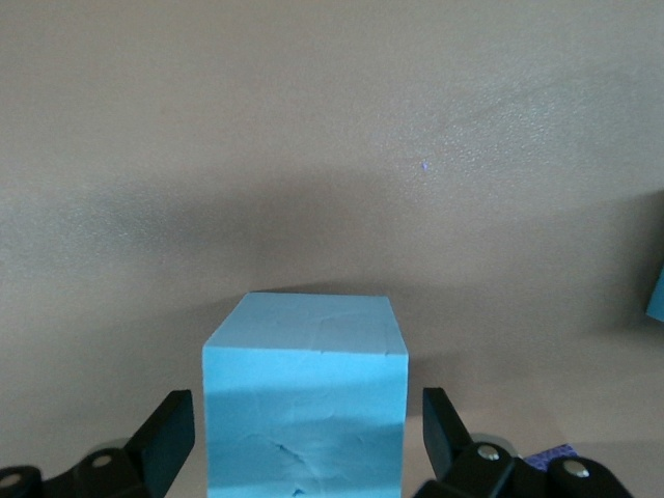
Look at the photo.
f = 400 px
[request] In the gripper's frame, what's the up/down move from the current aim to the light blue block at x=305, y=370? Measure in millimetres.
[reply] 32 up
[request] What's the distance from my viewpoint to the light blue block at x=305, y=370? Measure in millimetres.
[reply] 113
